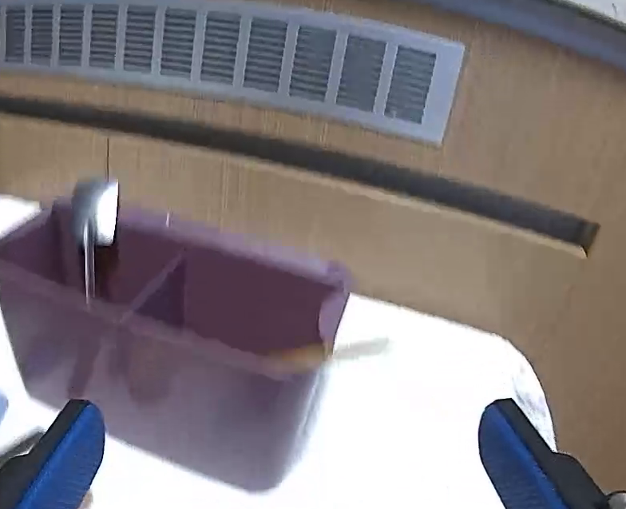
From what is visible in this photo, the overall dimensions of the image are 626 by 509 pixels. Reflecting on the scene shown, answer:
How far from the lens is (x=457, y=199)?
0.373 meters

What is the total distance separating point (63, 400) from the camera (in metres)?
0.246

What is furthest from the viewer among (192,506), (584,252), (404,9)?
(584,252)

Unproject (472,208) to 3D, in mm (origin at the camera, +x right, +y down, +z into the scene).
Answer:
(126, -36, 376)

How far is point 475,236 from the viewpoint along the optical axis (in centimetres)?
37.7

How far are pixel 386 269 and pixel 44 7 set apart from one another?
0.384 m

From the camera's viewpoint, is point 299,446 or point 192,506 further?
point 299,446

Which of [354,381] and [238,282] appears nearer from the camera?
[238,282]

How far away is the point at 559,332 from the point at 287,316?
0.274 meters

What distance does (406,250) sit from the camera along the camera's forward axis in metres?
0.395

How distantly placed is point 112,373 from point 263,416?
0.253 ft

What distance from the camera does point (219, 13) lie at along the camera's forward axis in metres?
0.334

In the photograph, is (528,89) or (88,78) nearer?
(528,89)

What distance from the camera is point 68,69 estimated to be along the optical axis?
1.236 ft

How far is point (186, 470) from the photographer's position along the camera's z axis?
0.803ft

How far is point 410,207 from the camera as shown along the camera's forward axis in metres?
0.378

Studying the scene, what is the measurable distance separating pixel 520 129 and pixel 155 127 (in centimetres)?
29.6

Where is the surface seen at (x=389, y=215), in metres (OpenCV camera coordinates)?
(0.060, -0.031, 0.385)

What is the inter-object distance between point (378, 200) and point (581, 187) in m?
0.163

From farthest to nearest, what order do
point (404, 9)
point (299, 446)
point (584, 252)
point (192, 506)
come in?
point (584, 252) → point (404, 9) → point (299, 446) → point (192, 506)

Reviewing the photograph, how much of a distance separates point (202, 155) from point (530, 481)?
1.198ft

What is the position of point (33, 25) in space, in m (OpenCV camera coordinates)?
(-0.253, -0.211, 0.361)

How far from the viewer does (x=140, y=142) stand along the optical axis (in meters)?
0.402
